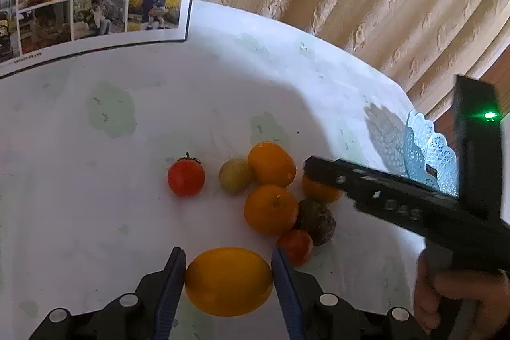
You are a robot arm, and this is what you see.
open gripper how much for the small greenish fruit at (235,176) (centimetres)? ~2.6 centimetres
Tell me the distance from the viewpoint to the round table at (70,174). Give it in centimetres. ~15.8 centimetres
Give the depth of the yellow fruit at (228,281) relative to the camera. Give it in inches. ~4.0 inches
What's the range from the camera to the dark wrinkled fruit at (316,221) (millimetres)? ~182 millimetres
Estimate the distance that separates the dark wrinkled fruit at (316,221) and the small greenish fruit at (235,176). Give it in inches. ~2.8 inches
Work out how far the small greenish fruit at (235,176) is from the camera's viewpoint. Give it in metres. ~0.179 metres
